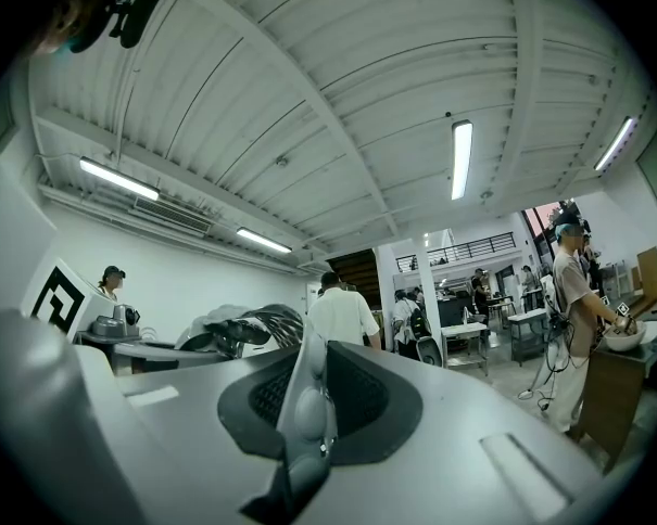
**Question:** Can you see whether point column 450, row 183 or point column 427, row 208 is farther from the camera?
**Answer:** point column 427, row 208

**Question:** Which object has the greater depth, point column 270, row 292 or point column 243, row 302?
**Answer:** point column 270, row 292

**Question:** I want to know how far point column 310, row 202 is from the camera. In metres, please. Number only.
**Answer:** 2.33

**Question:** Let me know the depth of point column 446, row 182. In metres, please. Number only.
**Answer:** 1.90

**Question:** What distance separates point column 427, row 208 from point column 446, row 182 in metres? Number only.
**Answer:** 0.65

